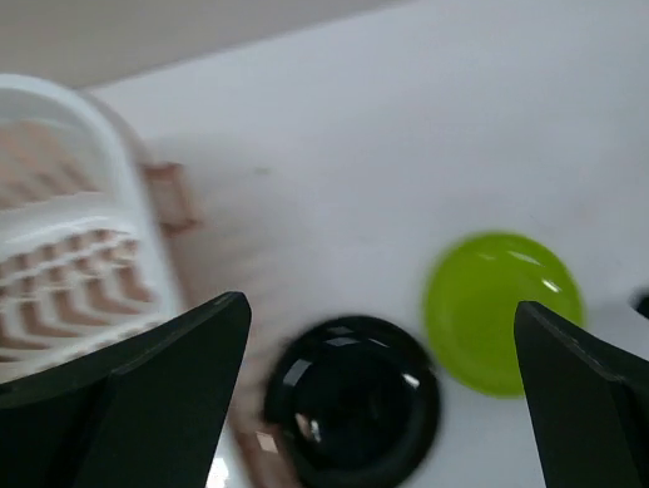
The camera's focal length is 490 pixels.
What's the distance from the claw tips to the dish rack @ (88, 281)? 0.368 metres
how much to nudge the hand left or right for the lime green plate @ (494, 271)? 0.095 metres to the right
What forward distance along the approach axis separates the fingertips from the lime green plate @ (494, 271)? 0.199 metres
